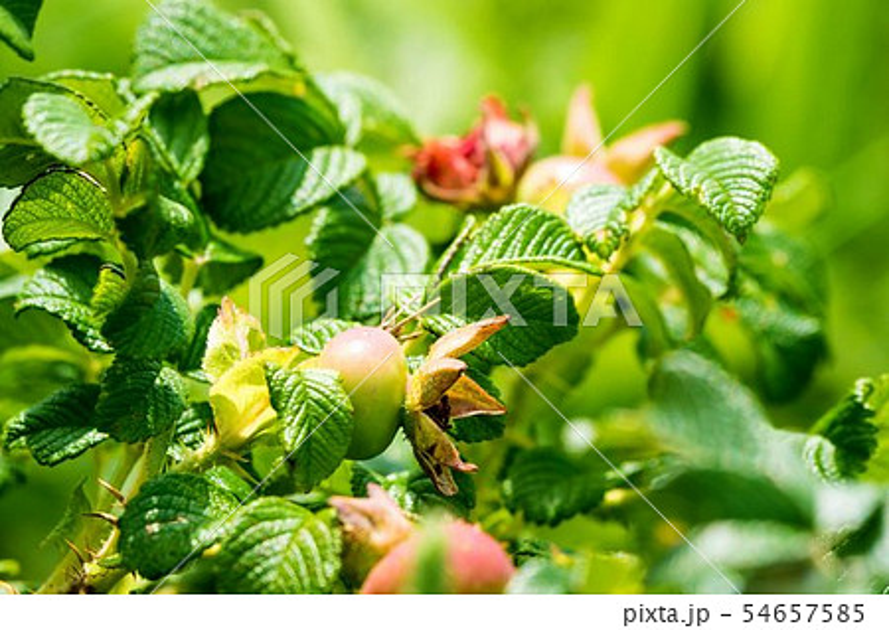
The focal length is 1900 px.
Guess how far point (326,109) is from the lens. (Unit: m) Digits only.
0.452
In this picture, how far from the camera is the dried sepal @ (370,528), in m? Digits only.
0.318
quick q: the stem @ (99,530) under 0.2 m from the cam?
no
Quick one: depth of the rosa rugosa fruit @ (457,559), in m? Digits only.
0.306
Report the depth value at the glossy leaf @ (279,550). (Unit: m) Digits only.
0.313
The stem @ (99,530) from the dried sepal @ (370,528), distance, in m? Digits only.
0.065
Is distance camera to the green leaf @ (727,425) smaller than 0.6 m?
yes
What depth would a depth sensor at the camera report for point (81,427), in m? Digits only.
0.356
